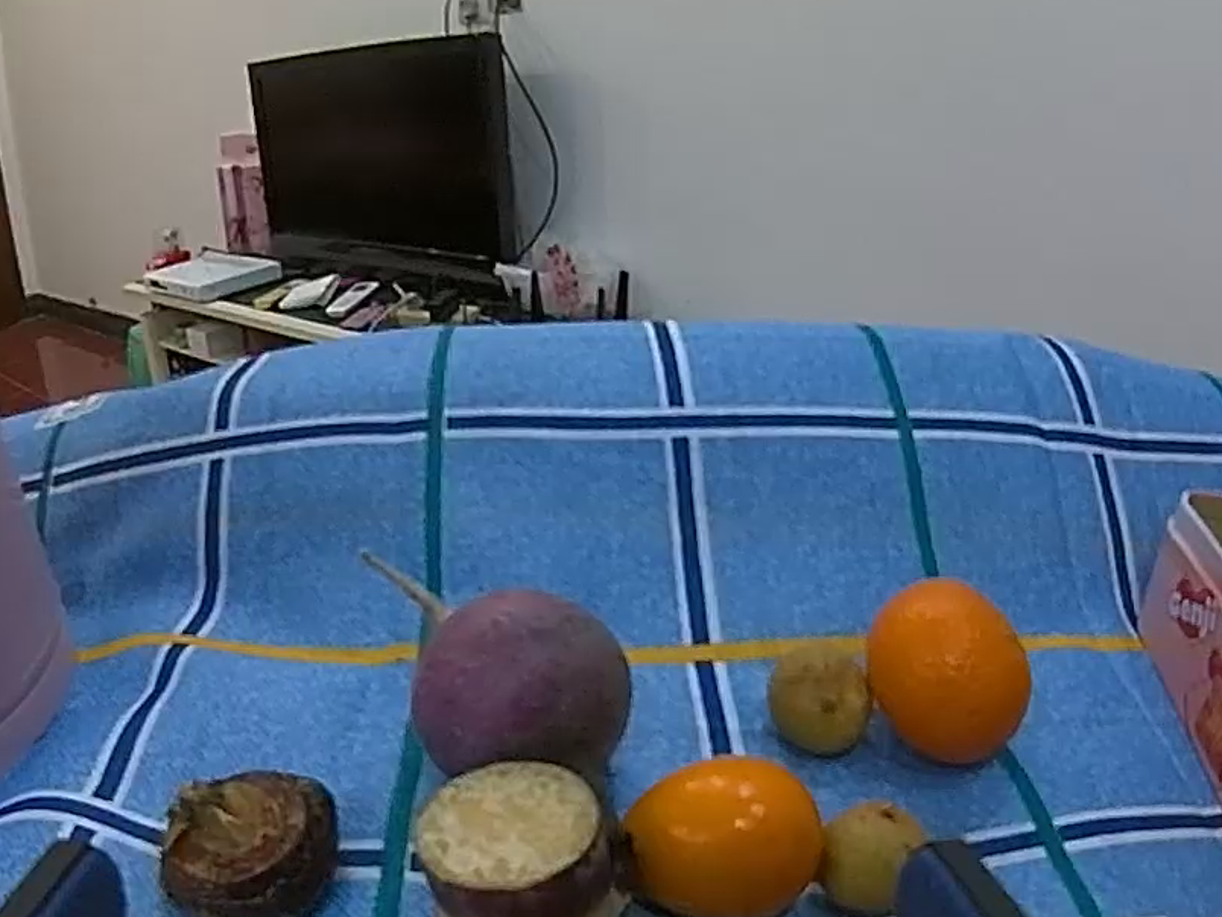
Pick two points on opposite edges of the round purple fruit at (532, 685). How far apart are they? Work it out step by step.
True size ~ 4.9 cm
Edges: (411, 678), (631, 691)
Size in the image = sqrt((631 - 411)**2 + (691 - 678)**2) = 220 px
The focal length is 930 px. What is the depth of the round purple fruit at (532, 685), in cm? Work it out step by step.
Distance from the camera = focal length * true size / size in the image = 930 * 4.9 / 220 = 20.7 cm
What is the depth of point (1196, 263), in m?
0.959
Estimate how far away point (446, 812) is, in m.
0.178
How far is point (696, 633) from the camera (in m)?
0.271
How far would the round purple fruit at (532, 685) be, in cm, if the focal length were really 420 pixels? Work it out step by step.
Distance from the camera = focal length * true size / size in the image = 420 * 4.9 / 220 = 9.4 cm
